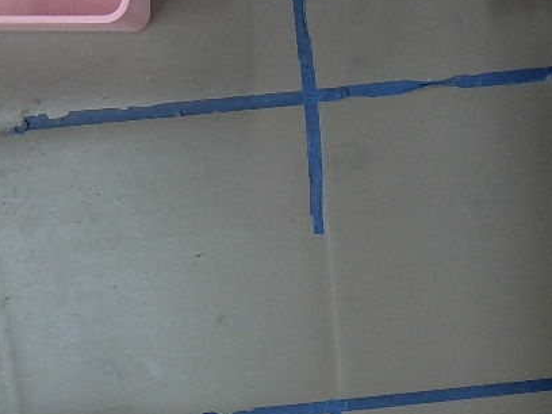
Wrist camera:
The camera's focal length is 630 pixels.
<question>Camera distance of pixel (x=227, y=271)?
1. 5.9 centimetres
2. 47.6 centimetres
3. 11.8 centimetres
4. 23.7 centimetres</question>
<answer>2.</answer>
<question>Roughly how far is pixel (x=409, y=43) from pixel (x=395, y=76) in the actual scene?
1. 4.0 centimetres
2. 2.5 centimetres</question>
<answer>2.</answer>
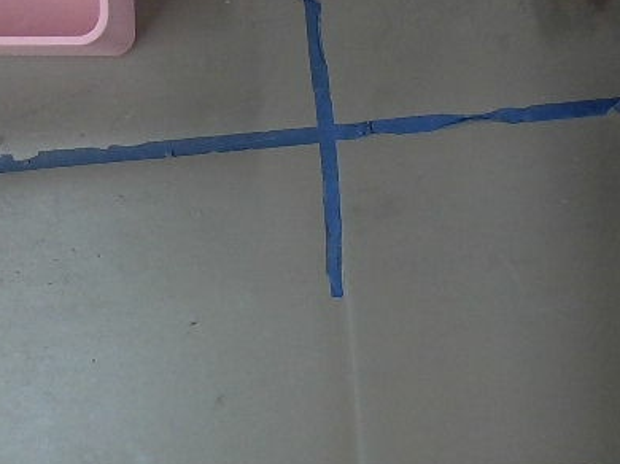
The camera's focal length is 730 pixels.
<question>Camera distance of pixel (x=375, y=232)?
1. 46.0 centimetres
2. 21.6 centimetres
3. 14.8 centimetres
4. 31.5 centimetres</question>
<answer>1.</answer>
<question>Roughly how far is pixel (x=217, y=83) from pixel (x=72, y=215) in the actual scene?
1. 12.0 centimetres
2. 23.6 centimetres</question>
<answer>1.</answer>
